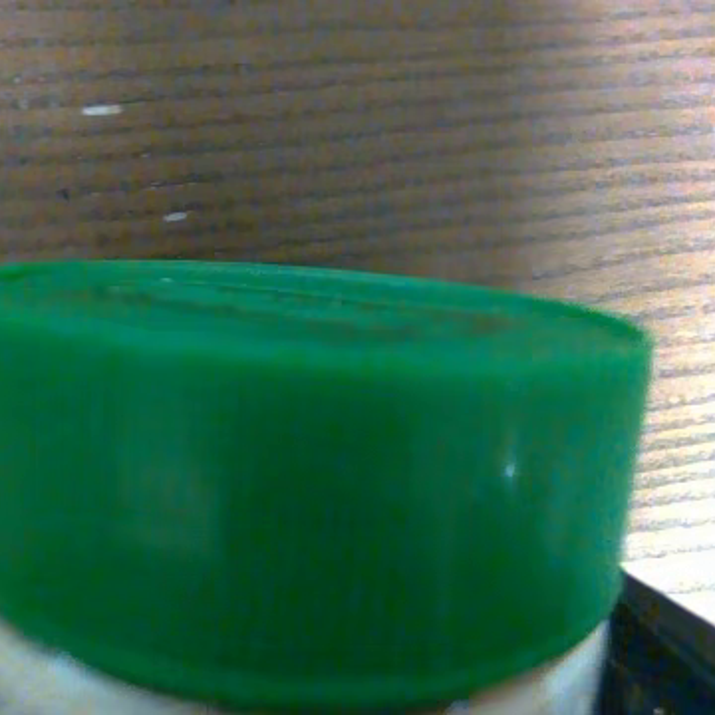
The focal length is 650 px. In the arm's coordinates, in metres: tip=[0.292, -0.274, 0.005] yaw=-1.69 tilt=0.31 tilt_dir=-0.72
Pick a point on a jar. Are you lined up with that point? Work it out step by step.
Jar: pixel (292, 459)
Spot straight below the gripper: (276, 586)
Error right in the picture: about 0.001 m
Error up in the picture: about 0.022 m
Picture right, in the arm's axes = (cos(yaw), sin(yaw)) = (cos(-1.69), sin(-1.69)) = (-0.119, -0.993)
Picture up, in the arm's axes = (-sin(yaw), cos(yaw)) = (0.993, -0.119)
Move = error right * picture right + error up * picture up = 0.001 * (-0.119, -0.993) + 0.022 * (0.993, -0.119) = (0.022, -0.004) m
Target = tip + move = (0.292, -0.274) + (0.022, -0.004) = (0.314, -0.278) m
Distance to move = sqrt(0.022^2 + (-0.004)^2) = 0.022 m
Lined up (within 0.02 m)? 0.022 >= 0.02, so no
